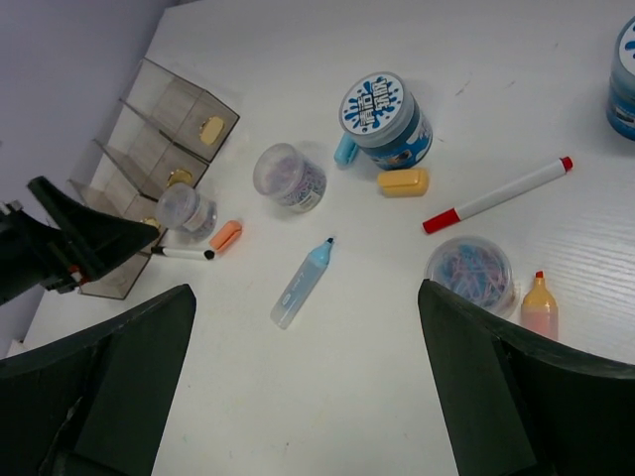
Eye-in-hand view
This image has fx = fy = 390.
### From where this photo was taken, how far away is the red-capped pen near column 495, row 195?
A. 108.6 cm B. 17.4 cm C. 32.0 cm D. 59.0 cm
C.

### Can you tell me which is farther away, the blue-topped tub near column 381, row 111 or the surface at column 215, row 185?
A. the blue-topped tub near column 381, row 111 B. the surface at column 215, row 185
B.

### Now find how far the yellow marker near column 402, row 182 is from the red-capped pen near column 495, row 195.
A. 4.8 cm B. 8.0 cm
B.

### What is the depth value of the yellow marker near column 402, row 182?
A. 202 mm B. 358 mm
B.

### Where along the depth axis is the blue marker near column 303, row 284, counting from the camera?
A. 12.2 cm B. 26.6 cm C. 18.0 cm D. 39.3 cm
D.

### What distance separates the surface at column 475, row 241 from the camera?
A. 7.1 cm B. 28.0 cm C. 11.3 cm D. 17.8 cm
B.

